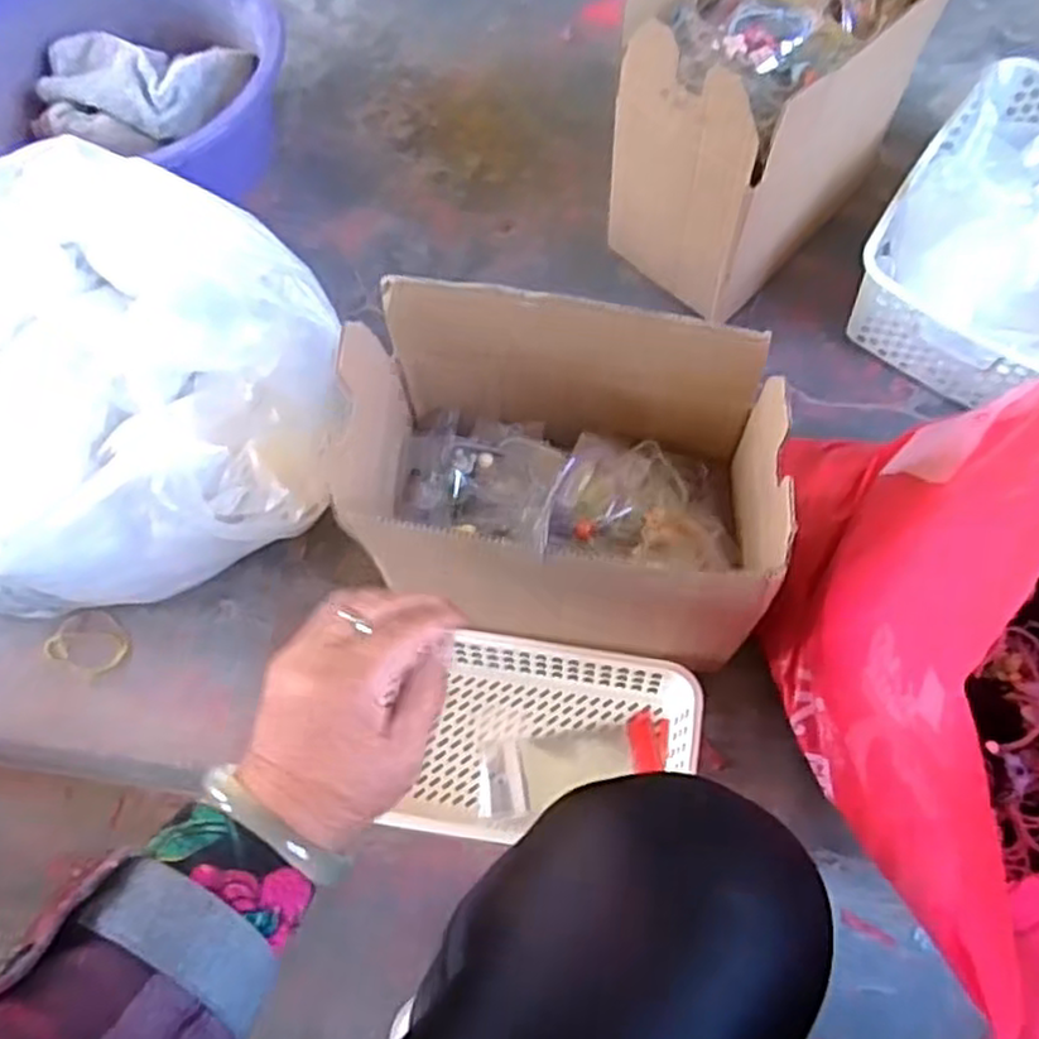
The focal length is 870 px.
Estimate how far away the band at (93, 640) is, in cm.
62.7
